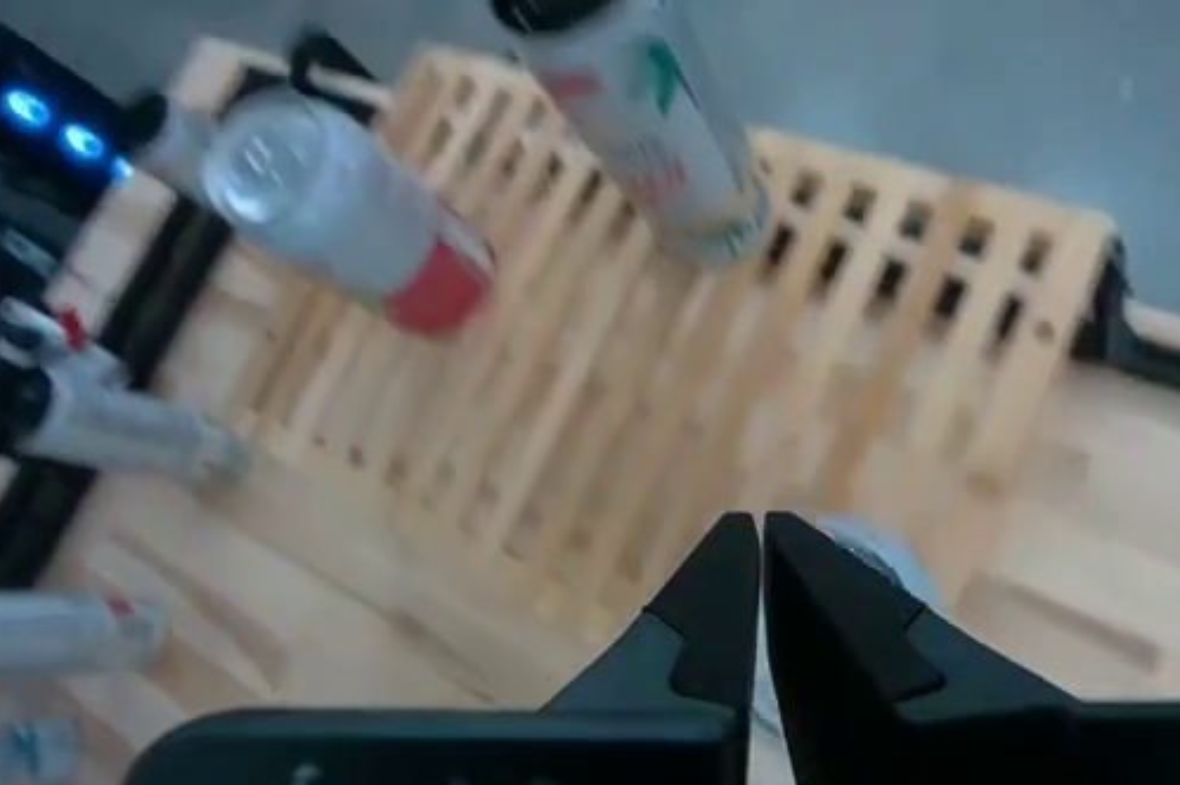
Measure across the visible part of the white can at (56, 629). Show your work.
Physical size ~ 5.6 cm
Endpoints: (56, 597), (56, 675)
Apparent size = 675 - 597 = 78 px
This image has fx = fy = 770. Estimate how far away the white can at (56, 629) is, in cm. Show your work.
Depth = focal length * physical size / apparent size = 770 * 5.6 / 78 = 55.3 cm
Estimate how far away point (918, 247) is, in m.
0.34
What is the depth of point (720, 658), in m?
0.07
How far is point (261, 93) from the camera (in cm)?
71.1
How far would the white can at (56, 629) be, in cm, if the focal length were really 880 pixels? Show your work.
Depth = focal length * physical size / apparent size = 880 * 5.6 / 78 = 63.2 cm
